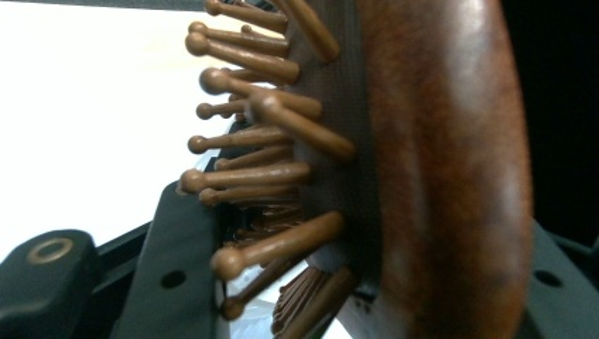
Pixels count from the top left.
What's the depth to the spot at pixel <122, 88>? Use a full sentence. The spot at pixel <122, 88> appears at a camera distance of 0.247 meters.
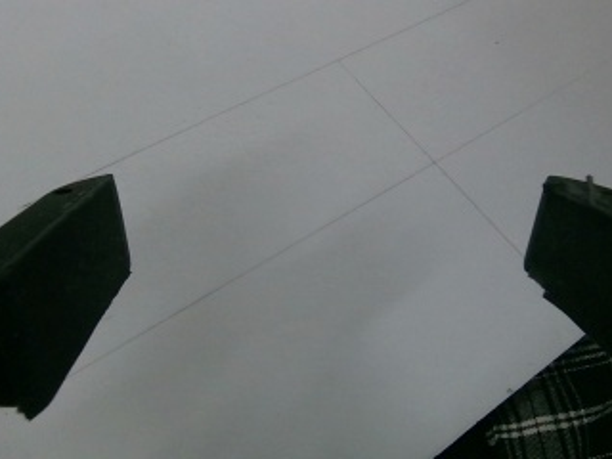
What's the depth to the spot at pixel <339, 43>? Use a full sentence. The spot at pixel <339, 43> appears at a camera distance of 0.268 meters.
